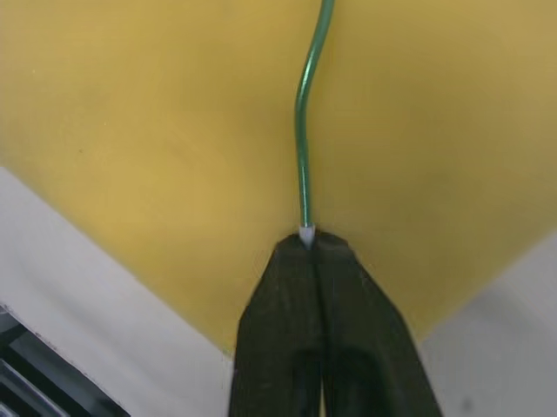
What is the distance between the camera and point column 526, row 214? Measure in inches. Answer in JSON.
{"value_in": 4}
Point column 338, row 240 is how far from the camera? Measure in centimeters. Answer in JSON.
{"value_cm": 9}
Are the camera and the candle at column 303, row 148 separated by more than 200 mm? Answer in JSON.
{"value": false}
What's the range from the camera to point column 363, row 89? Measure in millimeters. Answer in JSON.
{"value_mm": 86}
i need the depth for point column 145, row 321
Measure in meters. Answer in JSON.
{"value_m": 0.12}
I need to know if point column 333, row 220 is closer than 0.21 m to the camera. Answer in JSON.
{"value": true}
